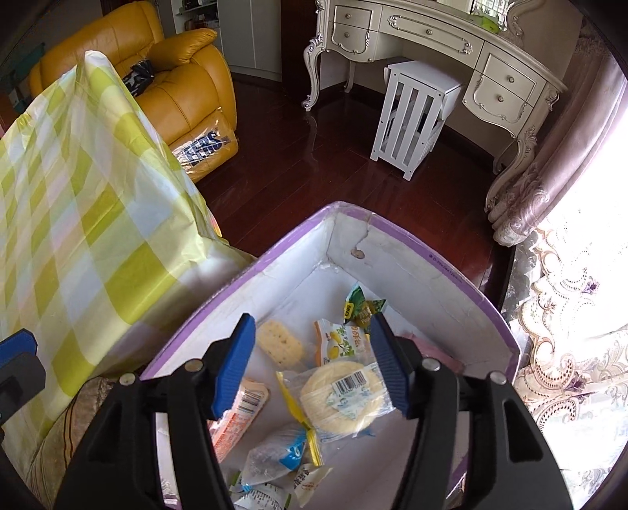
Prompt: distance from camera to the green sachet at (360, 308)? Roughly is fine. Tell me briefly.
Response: About 10 inches.

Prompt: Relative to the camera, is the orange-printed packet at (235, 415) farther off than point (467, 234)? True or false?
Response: False

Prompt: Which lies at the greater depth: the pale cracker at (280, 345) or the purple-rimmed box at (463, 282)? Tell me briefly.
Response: The farther one is the pale cracker.

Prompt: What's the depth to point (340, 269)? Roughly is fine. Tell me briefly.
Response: It's roughly 12 inches from the lens.

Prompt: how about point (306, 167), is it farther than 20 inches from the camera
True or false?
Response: True

